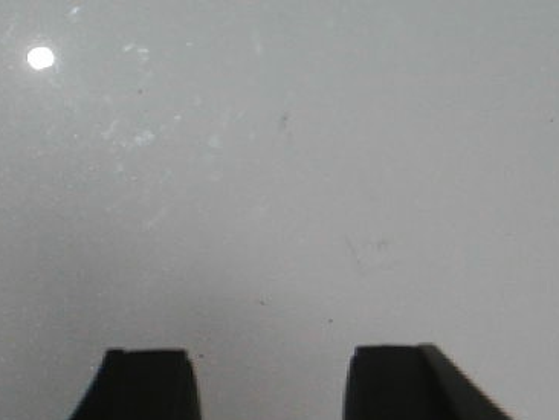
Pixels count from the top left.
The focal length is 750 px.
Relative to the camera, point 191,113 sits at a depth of 0.294m.
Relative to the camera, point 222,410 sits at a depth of 0.255m.
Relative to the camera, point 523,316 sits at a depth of 0.277m.
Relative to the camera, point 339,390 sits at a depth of 0.261m.
